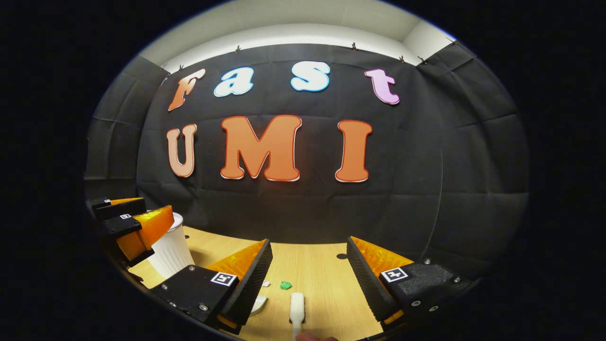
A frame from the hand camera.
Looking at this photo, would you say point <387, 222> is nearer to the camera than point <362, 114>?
no
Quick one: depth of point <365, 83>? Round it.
~52 cm
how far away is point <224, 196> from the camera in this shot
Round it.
~67 cm
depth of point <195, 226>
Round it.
~68 cm
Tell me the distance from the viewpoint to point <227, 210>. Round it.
~68 cm
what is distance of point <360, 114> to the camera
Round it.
~56 cm
